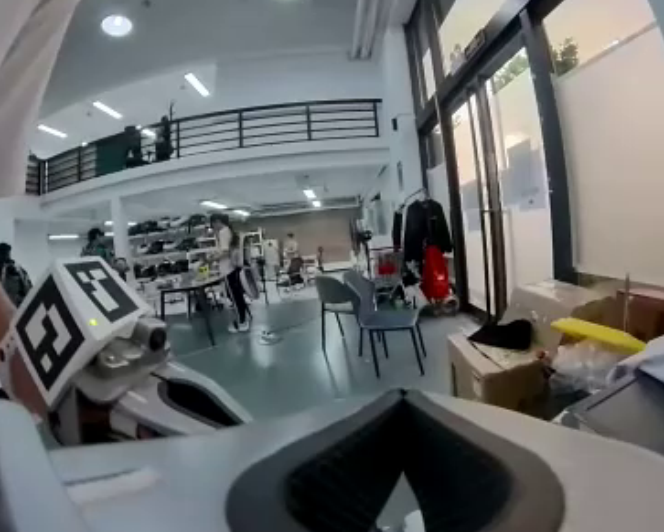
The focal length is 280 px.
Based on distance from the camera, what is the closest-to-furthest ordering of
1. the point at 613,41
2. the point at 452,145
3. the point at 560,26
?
1. the point at 613,41
2. the point at 560,26
3. the point at 452,145

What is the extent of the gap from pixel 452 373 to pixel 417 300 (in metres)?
1.820

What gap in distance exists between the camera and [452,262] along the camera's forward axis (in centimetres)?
298.7

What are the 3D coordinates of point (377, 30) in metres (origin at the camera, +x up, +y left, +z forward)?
(3.980, -0.557, 3.762)

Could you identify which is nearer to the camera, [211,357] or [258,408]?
[258,408]

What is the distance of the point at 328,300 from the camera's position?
8.071ft

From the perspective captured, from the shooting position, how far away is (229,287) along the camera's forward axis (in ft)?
11.986

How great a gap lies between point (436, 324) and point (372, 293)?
100.4 cm

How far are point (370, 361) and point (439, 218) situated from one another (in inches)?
67.52

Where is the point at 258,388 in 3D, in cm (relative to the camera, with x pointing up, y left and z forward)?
(-98.8, 62.3, 219.6)

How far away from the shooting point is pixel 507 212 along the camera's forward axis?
1.900m

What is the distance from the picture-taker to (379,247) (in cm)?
362.1

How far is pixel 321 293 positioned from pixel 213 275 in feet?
6.289

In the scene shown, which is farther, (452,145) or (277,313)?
(277,313)

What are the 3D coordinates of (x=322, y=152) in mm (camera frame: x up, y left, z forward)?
(1972, 210, 4682)

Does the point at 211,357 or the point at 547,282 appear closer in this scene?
the point at 547,282

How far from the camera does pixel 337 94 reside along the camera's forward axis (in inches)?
180.63

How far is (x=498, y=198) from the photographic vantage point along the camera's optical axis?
199.0 centimetres

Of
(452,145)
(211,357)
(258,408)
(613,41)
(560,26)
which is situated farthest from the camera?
(211,357)

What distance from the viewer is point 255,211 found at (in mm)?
6538

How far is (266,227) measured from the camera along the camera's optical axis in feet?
21.512

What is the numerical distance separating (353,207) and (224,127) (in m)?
3.154

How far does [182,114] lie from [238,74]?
4.371ft
